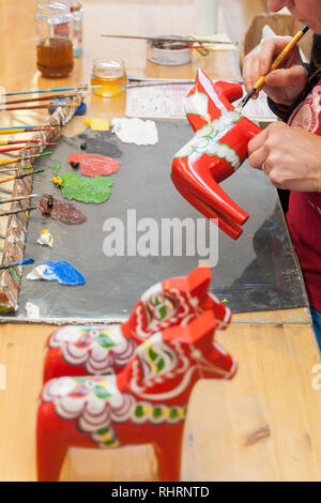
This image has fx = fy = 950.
The paintbrush at (170,40) lies at roughly 1.37 metres from the camera.
The distance between the lens and the white plastic container is 1.36 metres.
The red wooden dala horse at (132,398) sits 0.75 metres from the camera.
Weighing the clear glass jar at (108,77) against the spot at (14,15) for camera distance, the nearer is the clear glass jar at (108,77).
Of the spot at (139,431) and the spot at (126,1), nearest the camera position is the spot at (139,431).
From the clear glass jar at (108,77) to the paintbrush at (170,40) it is 0.16 metres.
As the crow flies, the spot at (126,1) to the red wooden dala horse at (132,398) is 1.01 metres.
Seen from the camera, the spot at (303,117) lies at a depth of 1.04 metres.
